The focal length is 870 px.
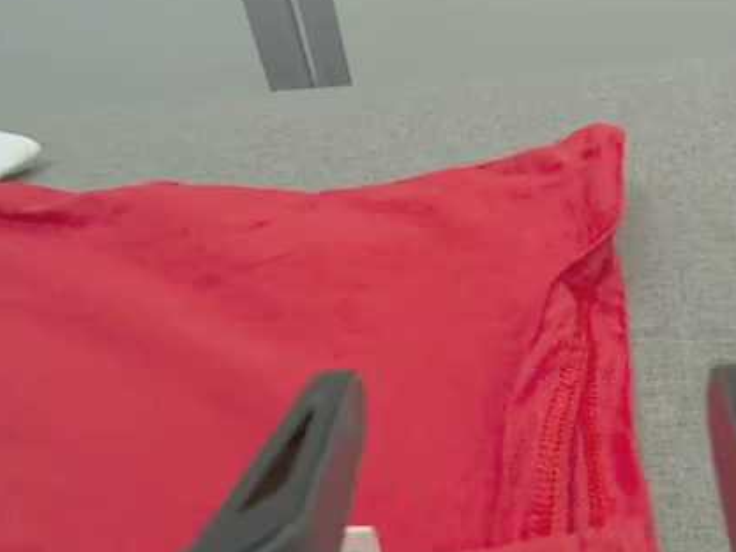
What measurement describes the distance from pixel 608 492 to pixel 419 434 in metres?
0.056

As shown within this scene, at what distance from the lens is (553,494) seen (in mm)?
204

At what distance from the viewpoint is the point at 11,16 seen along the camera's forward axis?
0.833 metres

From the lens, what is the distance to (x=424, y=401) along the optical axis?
0.247 metres

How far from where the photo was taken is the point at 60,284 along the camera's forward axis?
320 millimetres

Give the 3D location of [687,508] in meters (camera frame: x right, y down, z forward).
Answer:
(0.079, 0.058, 0.205)

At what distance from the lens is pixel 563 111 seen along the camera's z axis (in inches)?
15.58

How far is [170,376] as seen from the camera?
0.279 m

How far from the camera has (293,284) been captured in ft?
0.959

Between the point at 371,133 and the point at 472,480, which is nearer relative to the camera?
the point at 472,480

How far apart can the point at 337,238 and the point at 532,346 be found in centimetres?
8.9

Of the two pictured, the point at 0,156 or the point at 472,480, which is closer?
the point at 472,480

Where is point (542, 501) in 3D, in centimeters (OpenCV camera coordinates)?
(4.2, 5.4, 20.3)

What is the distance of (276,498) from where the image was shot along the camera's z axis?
0.284 feet

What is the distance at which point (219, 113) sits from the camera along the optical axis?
18.41 inches

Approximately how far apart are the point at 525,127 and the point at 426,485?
21.1 centimetres

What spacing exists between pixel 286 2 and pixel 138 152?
0.384 meters

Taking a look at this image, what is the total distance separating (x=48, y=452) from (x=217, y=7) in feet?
1.961

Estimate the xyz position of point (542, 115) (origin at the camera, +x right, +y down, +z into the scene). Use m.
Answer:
(0.080, -0.073, 0.395)

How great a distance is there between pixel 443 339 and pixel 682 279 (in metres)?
0.083
